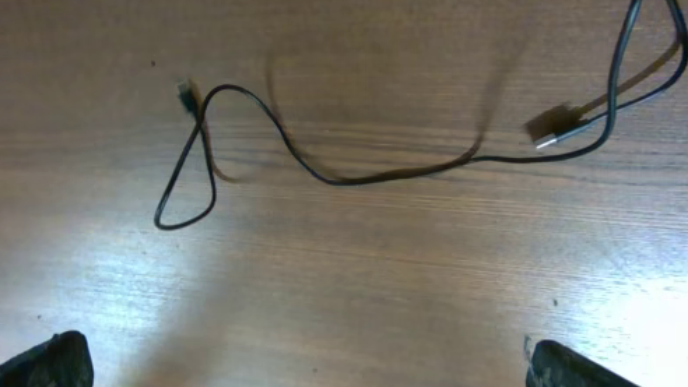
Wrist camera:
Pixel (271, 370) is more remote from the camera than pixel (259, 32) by 104 mm.
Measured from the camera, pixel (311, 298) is 387 mm away.
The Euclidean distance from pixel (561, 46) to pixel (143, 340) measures 450 mm.
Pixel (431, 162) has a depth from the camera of 324 mm.
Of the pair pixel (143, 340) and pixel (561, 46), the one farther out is pixel (143, 340).
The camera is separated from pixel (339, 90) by 322 mm.
